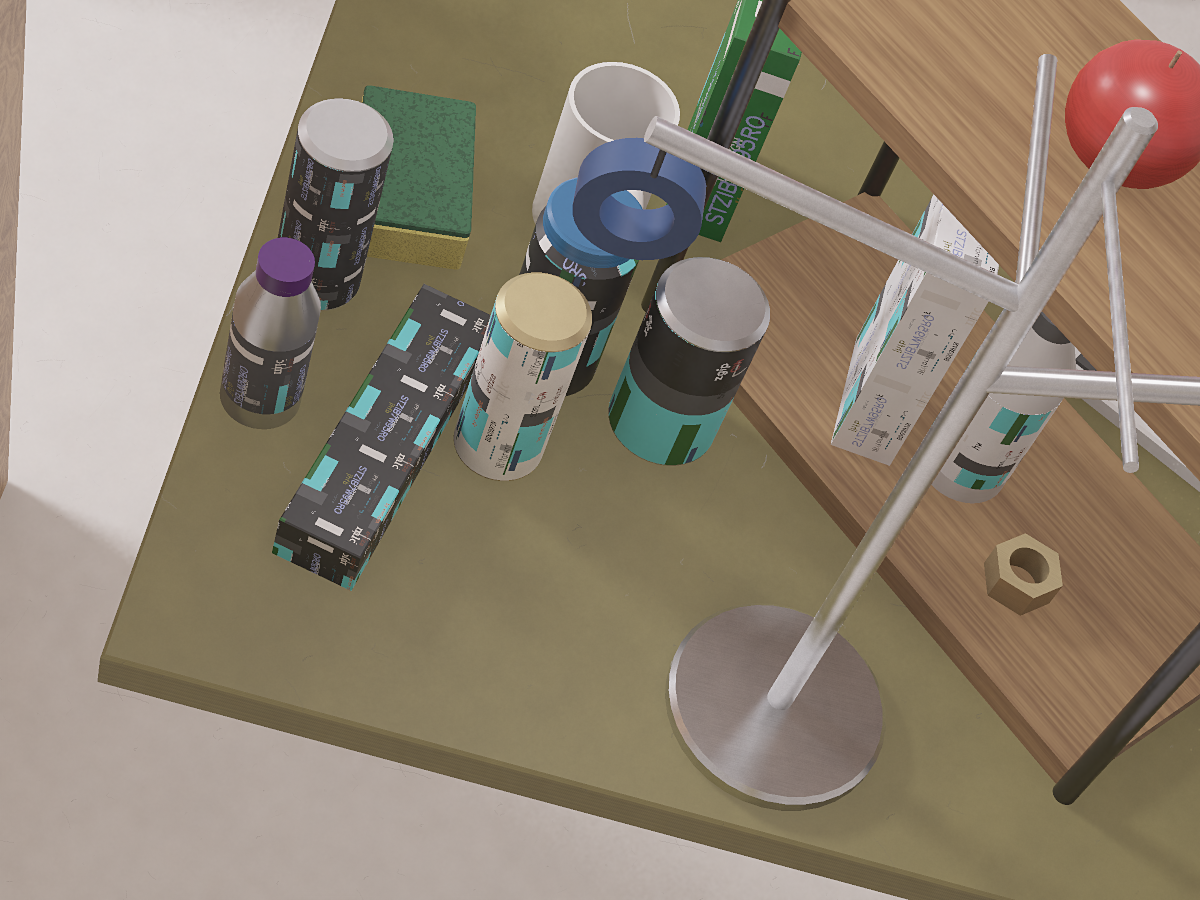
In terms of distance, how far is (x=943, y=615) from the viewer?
4.263ft

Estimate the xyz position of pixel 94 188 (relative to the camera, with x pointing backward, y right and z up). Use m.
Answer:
(-2.505, -0.561, 0.290)

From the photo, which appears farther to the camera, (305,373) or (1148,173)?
(305,373)

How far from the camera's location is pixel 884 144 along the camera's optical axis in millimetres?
1444

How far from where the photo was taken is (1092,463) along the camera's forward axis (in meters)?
1.391

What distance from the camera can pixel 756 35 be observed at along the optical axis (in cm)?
120.6

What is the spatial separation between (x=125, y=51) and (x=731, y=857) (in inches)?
46.25

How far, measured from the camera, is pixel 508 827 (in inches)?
85.94

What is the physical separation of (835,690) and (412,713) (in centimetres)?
23.7

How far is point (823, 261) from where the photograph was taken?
1434mm

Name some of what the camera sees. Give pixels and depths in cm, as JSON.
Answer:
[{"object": "bottle", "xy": [271, 337], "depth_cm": 121.4}, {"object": "can", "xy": [688, 360], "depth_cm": 125.0}]

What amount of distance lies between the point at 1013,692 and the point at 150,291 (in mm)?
1403

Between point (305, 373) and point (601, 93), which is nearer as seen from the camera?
point (305, 373)

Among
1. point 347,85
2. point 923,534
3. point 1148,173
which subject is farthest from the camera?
point 347,85

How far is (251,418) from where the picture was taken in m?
1.275

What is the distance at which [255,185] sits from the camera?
2.561 m

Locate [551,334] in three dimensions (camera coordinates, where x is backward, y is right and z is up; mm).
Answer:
(-1198, -26, 61)

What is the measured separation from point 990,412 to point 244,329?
421 millimetres
